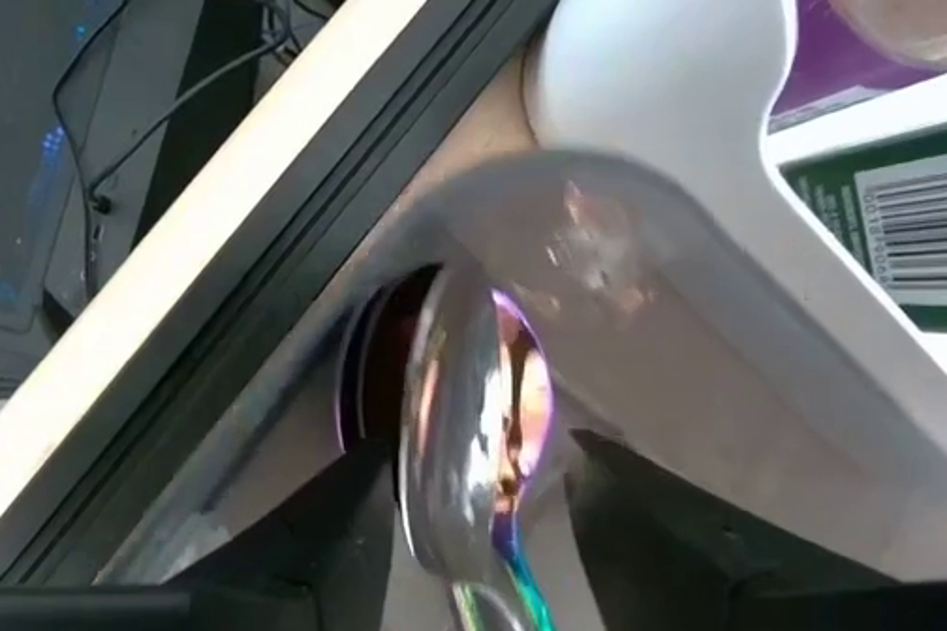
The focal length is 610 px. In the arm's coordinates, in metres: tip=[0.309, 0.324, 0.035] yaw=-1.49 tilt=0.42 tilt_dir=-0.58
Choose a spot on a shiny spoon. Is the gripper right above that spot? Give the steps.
Shiny spoon: pixel (459, 442)
Where the gripper would land: (467, 447)
Error right in the image ≈ -0.001 m
Error up in the image ≈ 0.000 m
Image right, in the arm's axes = (cos(yaw), sin(yaw)) = (cos(-1.49), sin(-1.49)) = (0.081, -0.997)
Image up, in the arm's axes = (-sin(yaw), cos(yaw)) = (0.997, 0.081)
Move = error right × image right + error up × image up = -0.001 × (0.081, -0.997) + 0.000 × (0.997, 0.081) = (0.000, 0.001) m
New position = tip + move = (0.309, 0.324) + (0.000, 0.001) = (0.309, 0.325) m
Distance to move = √(0.000² + 0.001²) = 0.001 m
Lined up (within 0.02 m)? 0.001 < 0.02, so yes
